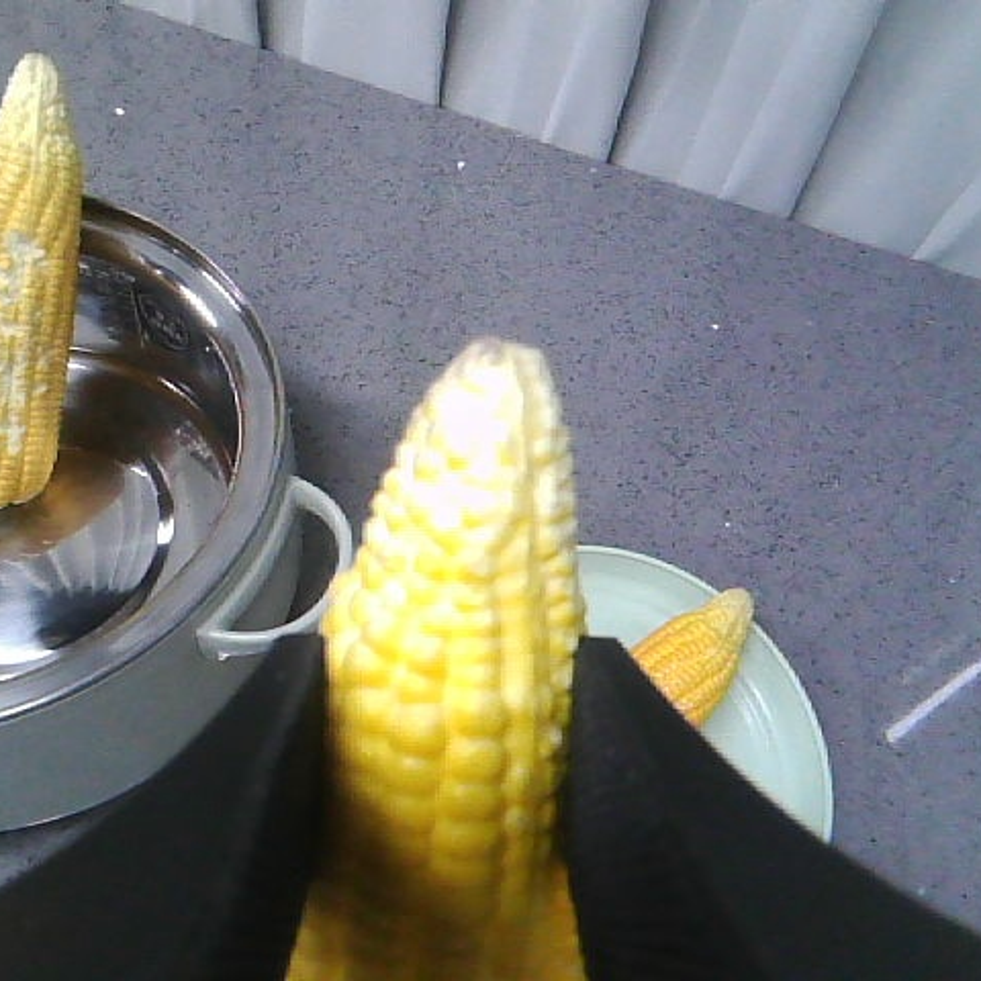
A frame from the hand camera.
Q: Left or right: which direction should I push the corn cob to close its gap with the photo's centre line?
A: right
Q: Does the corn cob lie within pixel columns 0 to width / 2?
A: yes
